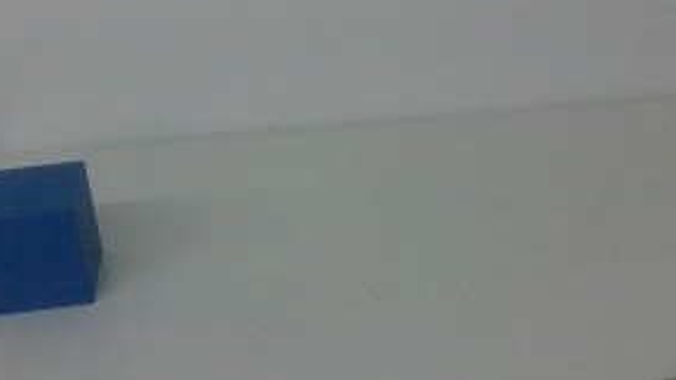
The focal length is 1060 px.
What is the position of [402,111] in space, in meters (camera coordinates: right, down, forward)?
(0.039, -0.047, 0.640)

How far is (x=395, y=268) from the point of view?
49.3 centimetres

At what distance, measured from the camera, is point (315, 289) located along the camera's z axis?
0.482 meters

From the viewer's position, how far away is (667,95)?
64.4cm

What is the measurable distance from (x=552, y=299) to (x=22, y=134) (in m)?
0.341

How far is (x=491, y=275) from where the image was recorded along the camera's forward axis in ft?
1.579

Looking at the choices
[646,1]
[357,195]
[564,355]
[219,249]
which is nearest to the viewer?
[564,355]

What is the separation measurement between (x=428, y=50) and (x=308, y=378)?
261 millimetres

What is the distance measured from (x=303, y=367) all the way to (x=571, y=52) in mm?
290

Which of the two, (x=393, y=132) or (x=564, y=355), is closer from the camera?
(x=564, y=355)

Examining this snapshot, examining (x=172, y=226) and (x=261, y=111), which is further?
(x=261, y=111)

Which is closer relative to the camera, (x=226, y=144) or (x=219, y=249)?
(x=219, y=249)

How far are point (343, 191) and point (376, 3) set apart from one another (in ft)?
0.384

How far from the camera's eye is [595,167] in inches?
22.36

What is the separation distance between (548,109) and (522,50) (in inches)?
1.56

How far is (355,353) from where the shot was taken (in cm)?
43.7

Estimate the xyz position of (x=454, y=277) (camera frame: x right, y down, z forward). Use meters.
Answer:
(0.052, 0.040, 0.481)

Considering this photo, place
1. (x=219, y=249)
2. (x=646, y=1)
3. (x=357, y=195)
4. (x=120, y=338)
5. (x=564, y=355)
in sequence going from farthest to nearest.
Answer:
(x=646, y=1) > (x=357, y=195) > (x=219, y=249) > (x=120, y=338) > (x=564, y=355)

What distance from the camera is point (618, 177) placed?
0.556 m

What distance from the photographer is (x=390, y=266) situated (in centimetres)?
49.6

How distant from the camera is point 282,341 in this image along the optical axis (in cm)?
44.9

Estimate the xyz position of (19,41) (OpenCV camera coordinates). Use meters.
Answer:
(-0.184, -0.086, 0.608)

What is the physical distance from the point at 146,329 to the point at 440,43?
25.9cm
